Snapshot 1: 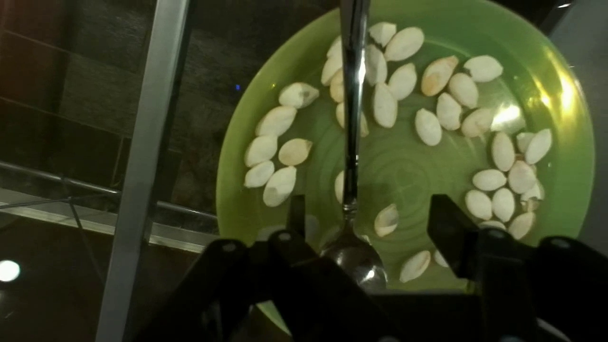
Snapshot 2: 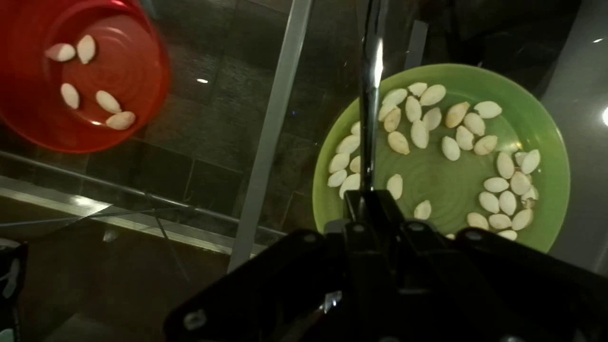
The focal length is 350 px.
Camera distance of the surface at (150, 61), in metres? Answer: That's 0.259 metres.
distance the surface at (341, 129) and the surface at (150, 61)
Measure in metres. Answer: Best guess: 0.150 metres.
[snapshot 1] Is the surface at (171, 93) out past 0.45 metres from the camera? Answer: No
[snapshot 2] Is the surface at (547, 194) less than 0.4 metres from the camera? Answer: Yes
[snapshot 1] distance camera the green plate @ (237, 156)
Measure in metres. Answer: Roughly 0.164 metres from the viewpoint.
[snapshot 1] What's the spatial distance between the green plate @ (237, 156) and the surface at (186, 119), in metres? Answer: Roughly 0.050 metres in a straight line.
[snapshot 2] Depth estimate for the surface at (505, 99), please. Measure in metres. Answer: Roughly 0.251 metres.
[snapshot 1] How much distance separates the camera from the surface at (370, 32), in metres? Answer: Close to 0.160 metres.
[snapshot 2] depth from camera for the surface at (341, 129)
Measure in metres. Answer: Estimated at 0.256 metres.
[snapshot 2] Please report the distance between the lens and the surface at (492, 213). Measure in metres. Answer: About 0.271 metres.
